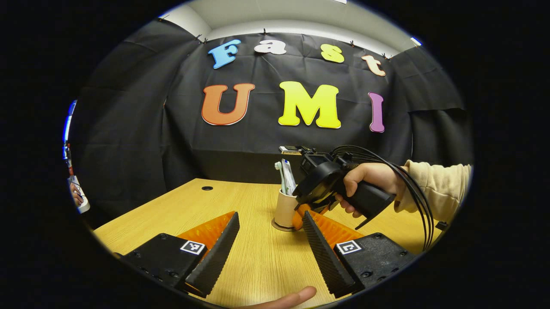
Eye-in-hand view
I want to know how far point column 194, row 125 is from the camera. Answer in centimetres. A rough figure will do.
62cm

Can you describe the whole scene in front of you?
I'm looking across a wooden table at a backdrop of dark cloth with colourful letters spelling 'Fast UMI'. A person's hand is holding a black handheld device with cables next to a light-coloured cup holding some slim items. Two gripper jaws with orange parts reach in from the bottom of my view.

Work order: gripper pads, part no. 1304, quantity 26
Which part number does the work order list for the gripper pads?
Part no. 1304.

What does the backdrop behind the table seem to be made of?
Fabric, hung in folds.

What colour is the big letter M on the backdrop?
The big letter M is yellow.

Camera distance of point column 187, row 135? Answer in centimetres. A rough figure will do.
62cm

